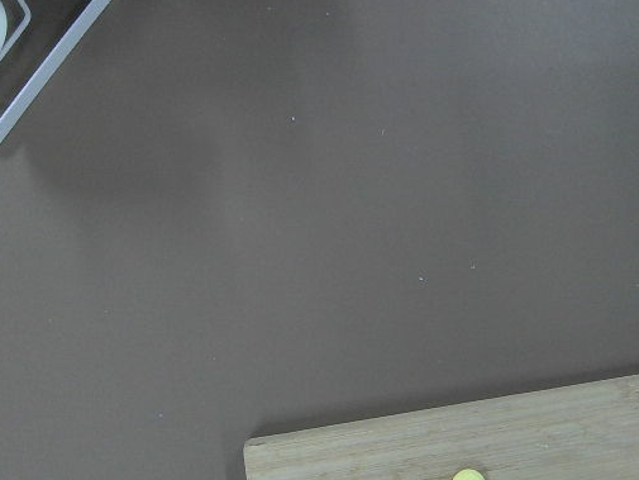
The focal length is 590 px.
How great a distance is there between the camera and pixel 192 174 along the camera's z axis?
38.0 centimetres

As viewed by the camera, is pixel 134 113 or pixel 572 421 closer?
pixel 572 421

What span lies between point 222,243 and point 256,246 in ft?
0.070

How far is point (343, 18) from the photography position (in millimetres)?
404

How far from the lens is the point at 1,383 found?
35.3cm

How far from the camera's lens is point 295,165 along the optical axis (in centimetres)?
38.5

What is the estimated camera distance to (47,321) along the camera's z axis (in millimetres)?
360

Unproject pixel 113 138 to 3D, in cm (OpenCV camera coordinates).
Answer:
(-13.0, -6.4, 38.1)

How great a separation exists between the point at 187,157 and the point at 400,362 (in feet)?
0.616

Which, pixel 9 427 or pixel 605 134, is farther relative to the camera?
pixel 605 134

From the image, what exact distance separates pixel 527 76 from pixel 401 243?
0.148 metres

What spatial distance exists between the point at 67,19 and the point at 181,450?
0.278 metres

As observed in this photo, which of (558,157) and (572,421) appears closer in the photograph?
(572,421)

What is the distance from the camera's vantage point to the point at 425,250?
380 millimetres

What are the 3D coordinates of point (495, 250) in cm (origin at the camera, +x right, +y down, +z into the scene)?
(11.6, 0.7, 38.3)

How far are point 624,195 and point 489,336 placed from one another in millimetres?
137

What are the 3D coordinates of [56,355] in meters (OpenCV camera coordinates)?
(-0.157, 0.069, 0.357)

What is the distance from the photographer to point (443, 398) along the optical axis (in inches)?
14.35

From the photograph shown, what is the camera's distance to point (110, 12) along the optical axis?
39.6cm

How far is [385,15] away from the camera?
1.333ft

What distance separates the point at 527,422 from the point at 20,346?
1.011 ft
